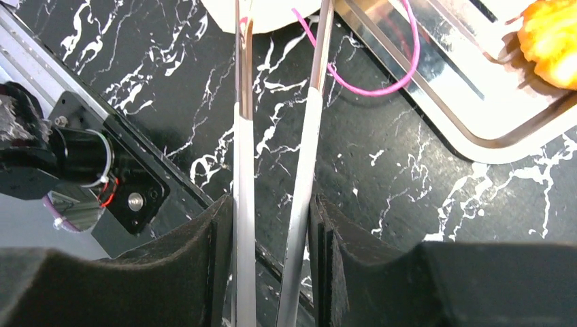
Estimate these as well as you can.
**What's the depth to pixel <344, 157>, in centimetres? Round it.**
approx. 26 cm

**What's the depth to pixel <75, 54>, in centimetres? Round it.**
approx. 37 cm

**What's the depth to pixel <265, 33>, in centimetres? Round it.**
approx. 29 cm

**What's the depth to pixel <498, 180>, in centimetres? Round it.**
approx. 23 cm

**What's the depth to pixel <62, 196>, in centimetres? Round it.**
approx. 36 cm

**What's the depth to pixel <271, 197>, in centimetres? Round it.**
approx. 28 cm

